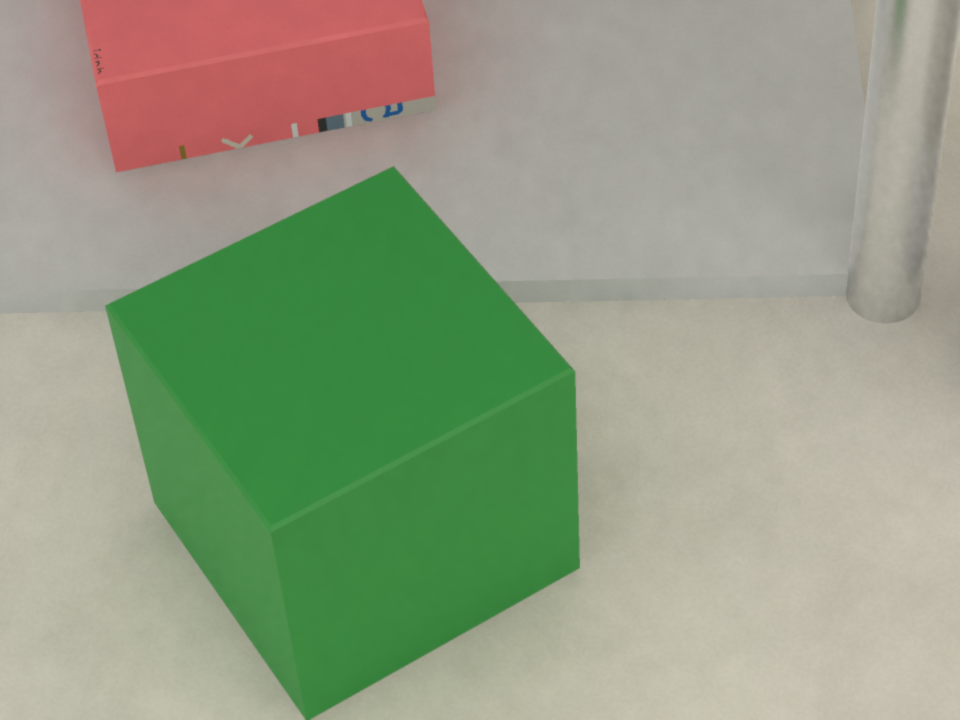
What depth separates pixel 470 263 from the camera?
0.45 meters

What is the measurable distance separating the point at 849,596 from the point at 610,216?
10.7cm

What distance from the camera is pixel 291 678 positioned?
1.484 feet

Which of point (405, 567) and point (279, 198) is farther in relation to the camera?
point (279, 198)

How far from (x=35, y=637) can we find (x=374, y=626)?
7.2 centimetres

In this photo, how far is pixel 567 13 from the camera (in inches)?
22.57

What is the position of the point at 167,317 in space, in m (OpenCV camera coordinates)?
(-0.057, -0.008, 0.443)

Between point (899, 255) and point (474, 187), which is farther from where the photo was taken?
point (474, 187)

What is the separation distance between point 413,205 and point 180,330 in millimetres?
52

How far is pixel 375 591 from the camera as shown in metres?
0.44

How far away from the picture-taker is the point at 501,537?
1.490 feet

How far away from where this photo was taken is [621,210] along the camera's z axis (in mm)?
531

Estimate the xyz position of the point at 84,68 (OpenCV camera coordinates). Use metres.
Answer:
(-0.093, -0.069, 0.569)

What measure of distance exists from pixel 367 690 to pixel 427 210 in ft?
0.30

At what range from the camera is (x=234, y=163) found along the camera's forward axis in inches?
21.50

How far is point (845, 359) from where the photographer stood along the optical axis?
1.675ft

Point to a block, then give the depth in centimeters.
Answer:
(353, 436), 42.3 centimeters

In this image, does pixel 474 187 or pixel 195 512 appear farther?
pixel 474 187
